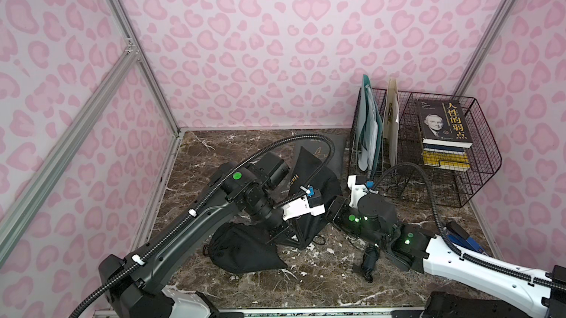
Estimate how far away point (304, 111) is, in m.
1.21
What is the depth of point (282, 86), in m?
1.11
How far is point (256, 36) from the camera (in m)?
0.96
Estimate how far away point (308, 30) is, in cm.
94.6
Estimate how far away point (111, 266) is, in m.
0.41
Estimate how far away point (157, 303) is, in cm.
41.2
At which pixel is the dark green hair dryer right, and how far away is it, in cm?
(371, 253), 84.8 cm
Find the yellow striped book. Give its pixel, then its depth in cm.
(452, 157), 97.5 cm
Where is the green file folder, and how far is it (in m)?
(371, 148), 0.920 m
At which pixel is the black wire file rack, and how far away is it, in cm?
(422, 137), 89.3 cm
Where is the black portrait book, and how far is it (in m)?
(443, 121), 0.941 m
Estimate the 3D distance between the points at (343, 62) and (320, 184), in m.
0.53
